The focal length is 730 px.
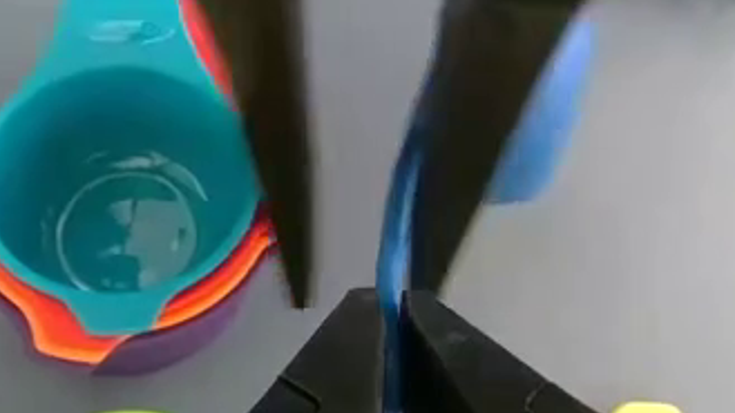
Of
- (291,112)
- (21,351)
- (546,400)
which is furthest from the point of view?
(21,351)

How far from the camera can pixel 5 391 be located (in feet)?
0.688

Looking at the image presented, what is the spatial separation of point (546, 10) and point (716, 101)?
290mm

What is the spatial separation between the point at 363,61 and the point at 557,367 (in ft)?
0.482

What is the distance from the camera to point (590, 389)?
262mm

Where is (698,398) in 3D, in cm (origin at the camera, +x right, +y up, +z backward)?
(12.1, -7.1, -27.2)

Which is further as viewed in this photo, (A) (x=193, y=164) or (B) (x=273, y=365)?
(B) (x=273, y=365)

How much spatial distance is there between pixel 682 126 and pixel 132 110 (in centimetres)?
25.4

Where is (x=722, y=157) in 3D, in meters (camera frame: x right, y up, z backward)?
(0.162, 0.023, -0.340)

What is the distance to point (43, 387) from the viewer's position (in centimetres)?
21.3

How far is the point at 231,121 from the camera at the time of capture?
0.197 m

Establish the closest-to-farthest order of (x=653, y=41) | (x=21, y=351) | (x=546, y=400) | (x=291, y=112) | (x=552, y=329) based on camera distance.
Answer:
1. (x=546, y=400)
2. (x=291, y=112)
3. (x=21, y=351)
4. (x=552, y=329)
5. (x=653, y=41)

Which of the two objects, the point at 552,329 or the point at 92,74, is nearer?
the point at 92,74

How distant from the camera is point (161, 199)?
8.56 inches

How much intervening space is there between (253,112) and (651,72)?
0.964ft

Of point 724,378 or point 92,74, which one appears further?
point 724,378

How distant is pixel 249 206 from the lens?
18.8 centimetres

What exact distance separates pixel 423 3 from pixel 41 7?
0.545ft

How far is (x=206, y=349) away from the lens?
9.10 inches

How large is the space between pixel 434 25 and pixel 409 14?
1.2cm

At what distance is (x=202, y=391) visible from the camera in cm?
22.5

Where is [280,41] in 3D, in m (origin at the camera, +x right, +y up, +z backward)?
(-0.013, 0.024, -0.107)

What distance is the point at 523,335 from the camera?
266mm
